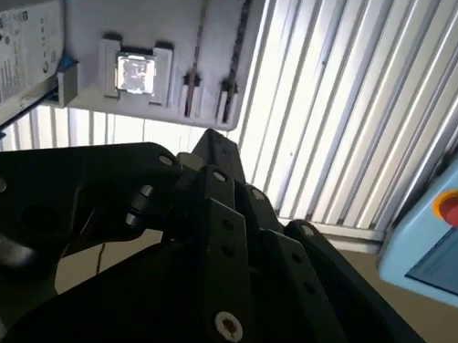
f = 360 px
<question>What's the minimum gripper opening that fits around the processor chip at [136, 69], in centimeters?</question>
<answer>about 3.4 cm</answer>
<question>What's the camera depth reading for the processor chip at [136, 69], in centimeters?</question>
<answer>about 32.7 cm</answer>
